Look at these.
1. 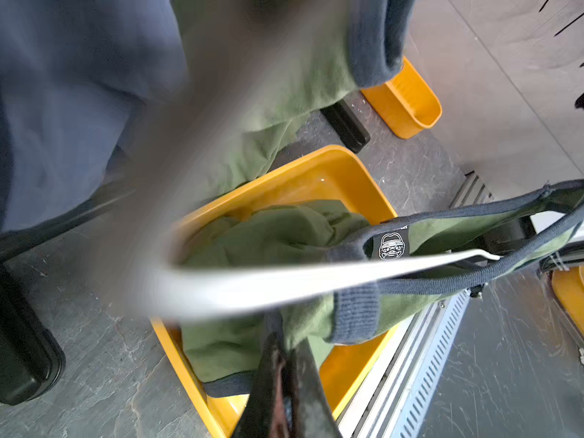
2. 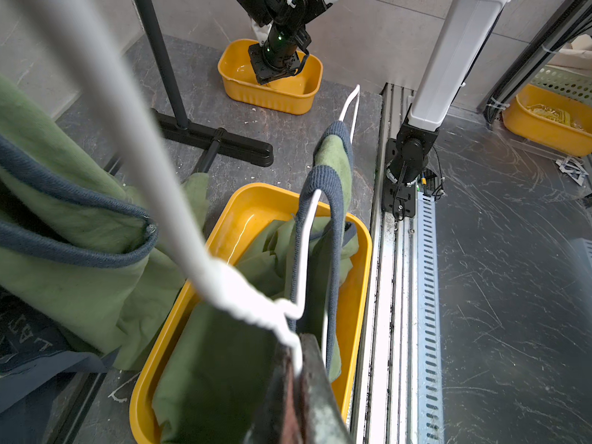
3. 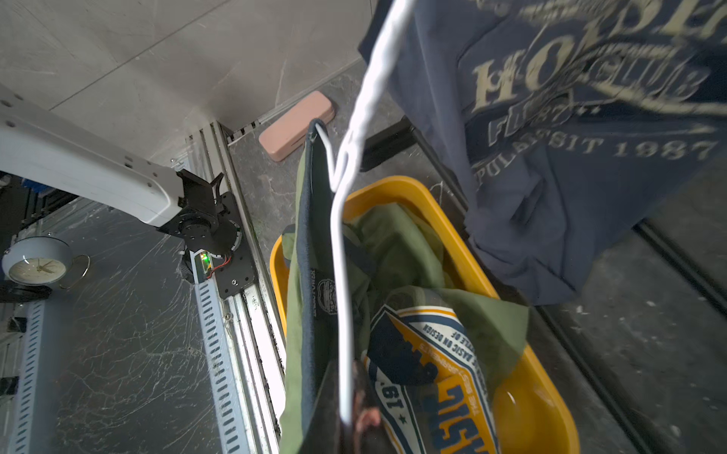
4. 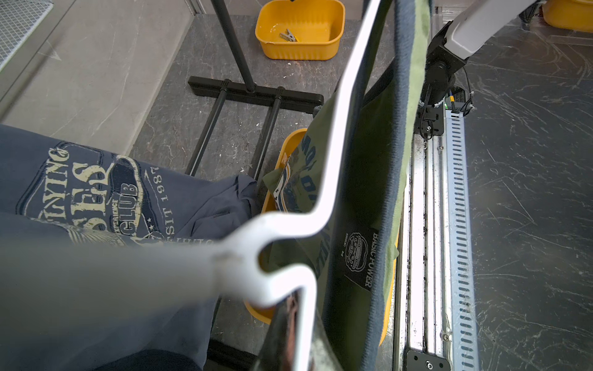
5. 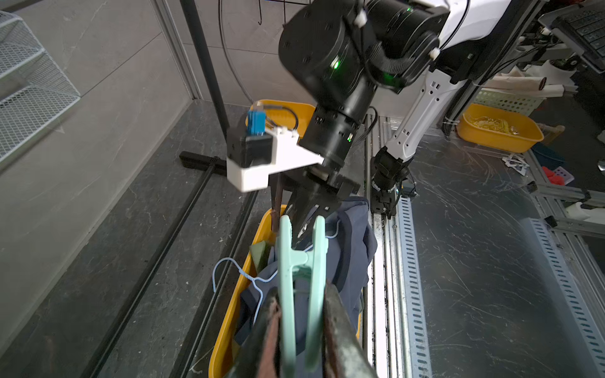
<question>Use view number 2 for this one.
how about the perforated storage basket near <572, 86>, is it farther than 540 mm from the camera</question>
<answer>Yes</answer>
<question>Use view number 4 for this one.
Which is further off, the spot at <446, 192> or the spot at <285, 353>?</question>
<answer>The spot at <446, 192></answer>
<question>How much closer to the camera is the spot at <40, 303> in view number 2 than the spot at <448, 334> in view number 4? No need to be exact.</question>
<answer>212 mm</answer>
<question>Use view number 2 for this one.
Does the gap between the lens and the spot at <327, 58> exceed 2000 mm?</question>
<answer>No</answer>
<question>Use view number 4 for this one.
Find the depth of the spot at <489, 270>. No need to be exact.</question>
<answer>Approximately 395 mm</answer>
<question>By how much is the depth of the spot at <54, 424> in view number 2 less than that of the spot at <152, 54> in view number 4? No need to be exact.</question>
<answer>306 mm</answer>
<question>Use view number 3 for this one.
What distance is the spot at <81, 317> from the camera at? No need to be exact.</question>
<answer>Approximately 495 mm</answer>
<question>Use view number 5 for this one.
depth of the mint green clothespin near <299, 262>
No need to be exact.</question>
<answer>Approximately 91 mm</answer>
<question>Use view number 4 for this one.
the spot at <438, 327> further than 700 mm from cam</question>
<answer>No</answer>
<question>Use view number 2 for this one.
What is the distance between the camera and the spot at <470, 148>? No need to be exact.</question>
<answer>Approximately 637 mm</answer>
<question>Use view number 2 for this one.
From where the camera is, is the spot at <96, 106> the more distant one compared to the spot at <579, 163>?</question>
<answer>No</answer>
